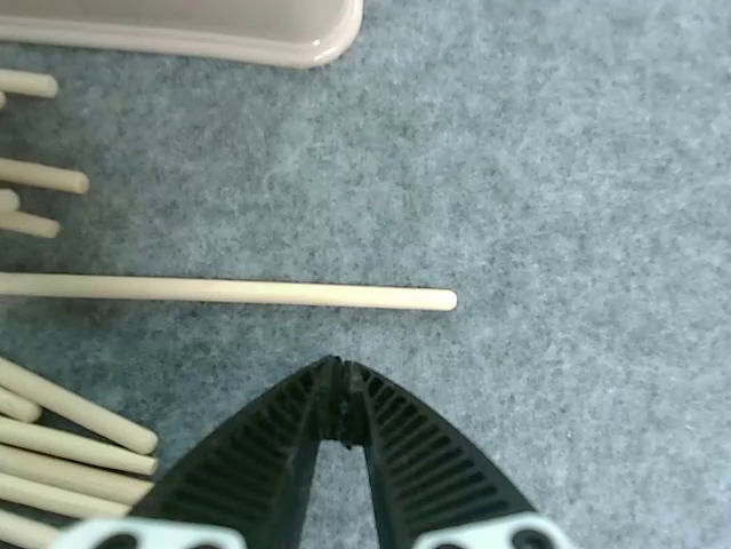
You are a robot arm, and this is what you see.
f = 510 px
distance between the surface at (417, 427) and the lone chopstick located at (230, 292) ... 63 mm
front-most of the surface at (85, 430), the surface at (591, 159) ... The surface at (85, 430)
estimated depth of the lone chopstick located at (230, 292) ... 135 mm
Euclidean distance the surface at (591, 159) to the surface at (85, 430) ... 156 mm
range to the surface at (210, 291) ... 135 mm
